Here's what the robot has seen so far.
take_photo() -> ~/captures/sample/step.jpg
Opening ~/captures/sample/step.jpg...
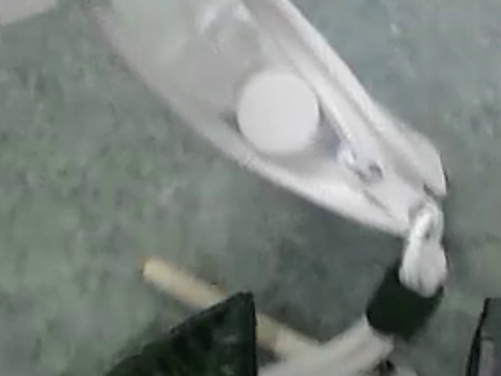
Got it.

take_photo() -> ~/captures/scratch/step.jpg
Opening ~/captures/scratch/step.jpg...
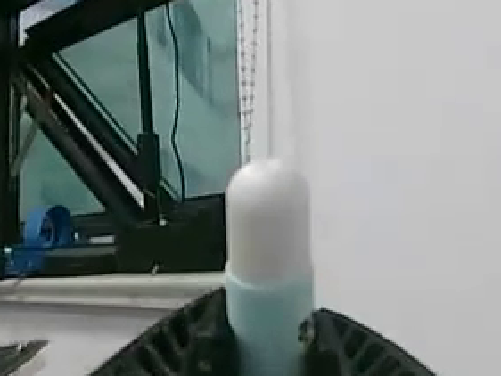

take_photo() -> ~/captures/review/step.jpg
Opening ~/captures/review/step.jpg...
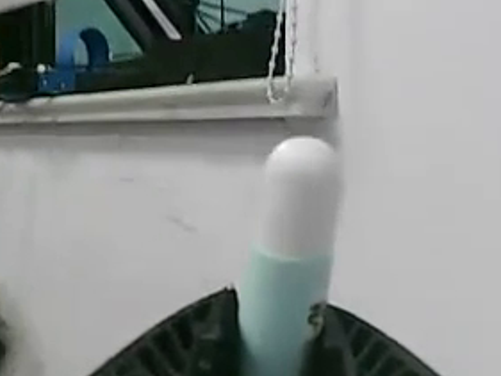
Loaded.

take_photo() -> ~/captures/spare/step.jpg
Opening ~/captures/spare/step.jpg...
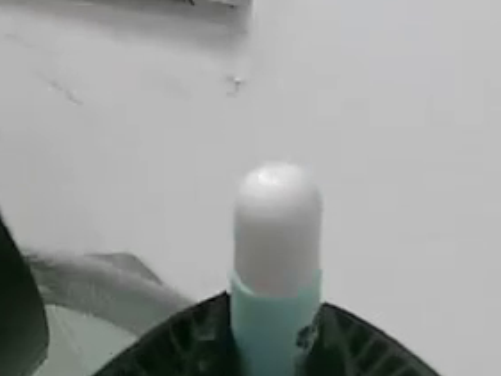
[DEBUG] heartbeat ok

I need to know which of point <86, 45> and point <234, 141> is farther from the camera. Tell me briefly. Point <86, 45> is the farther one.
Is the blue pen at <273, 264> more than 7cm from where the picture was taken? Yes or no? yes
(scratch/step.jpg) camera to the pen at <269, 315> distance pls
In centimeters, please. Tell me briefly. Around 12.3cm.
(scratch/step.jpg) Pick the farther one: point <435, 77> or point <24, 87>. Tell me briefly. Point <24, 87> is the farther one.
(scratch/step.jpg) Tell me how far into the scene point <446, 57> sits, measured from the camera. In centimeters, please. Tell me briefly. It's roughly 58.2cm from the lens.
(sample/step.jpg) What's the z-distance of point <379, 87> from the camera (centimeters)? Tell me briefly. Around 48.1cm.
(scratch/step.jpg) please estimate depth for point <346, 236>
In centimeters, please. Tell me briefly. Around 66.8cm.
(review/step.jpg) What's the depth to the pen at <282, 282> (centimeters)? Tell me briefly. Roughly 12.1cm.
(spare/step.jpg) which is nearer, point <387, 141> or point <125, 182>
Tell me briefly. Going with point <387, 141>.
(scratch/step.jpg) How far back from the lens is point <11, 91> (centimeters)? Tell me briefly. Looks like 139.4cm.
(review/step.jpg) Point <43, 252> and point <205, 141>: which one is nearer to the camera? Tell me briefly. Point <205, 141> sits closer.
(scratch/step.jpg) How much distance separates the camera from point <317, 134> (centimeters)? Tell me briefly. About 68.5cm from the camera.
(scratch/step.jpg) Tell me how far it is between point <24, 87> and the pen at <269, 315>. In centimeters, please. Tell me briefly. roughly 130.2cm
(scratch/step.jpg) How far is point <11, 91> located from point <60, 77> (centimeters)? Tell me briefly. Close to 15.0cm.
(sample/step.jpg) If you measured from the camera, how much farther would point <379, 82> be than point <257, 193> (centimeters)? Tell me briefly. 9.9cm behind.
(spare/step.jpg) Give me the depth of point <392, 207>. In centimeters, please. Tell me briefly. About 51.9cm.
